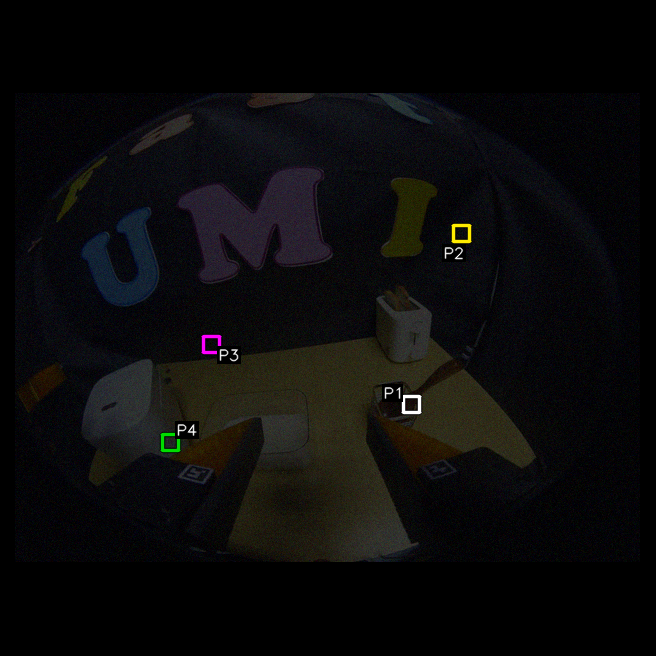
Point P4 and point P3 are 425 mm apart.
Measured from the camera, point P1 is 309 mm away.
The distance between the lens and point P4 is 247 mm.
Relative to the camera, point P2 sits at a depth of 524 mm.
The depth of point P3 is 620 mm.
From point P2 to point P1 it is 624 mm.
